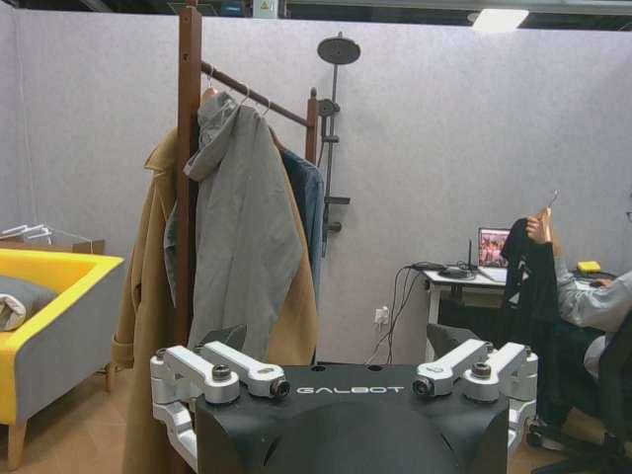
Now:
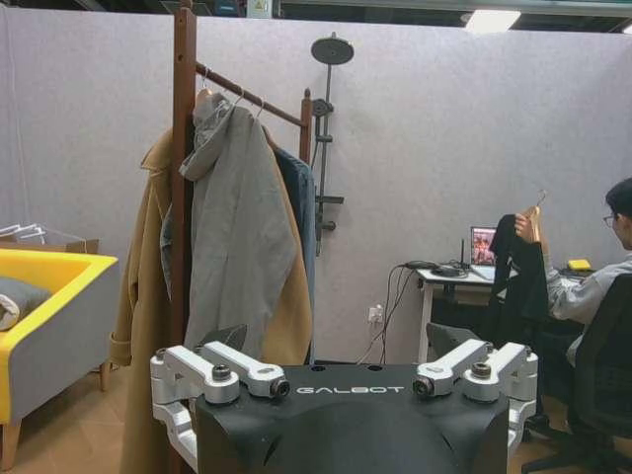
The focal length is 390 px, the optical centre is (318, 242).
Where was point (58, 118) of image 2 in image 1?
[65, 118]
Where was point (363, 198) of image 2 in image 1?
[370, 199]
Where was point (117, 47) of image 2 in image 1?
[123, 48]
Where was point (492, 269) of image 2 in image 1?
[501, 271]
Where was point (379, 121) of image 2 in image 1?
[386, 122]
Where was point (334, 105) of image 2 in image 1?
[340, 105]
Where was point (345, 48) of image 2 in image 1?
[351, 48]
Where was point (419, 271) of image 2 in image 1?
[425, 272]
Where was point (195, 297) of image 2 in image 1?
[199, 299]
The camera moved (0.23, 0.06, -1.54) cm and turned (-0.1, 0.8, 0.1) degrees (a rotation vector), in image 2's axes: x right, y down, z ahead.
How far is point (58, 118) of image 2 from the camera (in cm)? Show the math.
Match in image 1: (65, 118)
Lens distortion: small
Corrected for the turn = (65, 118) rotated by (0.1, -0.8, -0.1) degrees = (57, 117)
Parallax in x = 57 - 58 = -1 px, too small to triangulate
Depth by eye: about 254.0 cm
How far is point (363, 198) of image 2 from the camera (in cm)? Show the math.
Match in image 1: (370, 199)
Lens distortion: small
Corrected for the turn = (370, 199) rotated by (0.1, -0.8, -0.1) degrees = (364, 198)
Parallax in x = 364 - 363 = 1 px, too small to triangulate
Depth by eye: about 249.3 cm
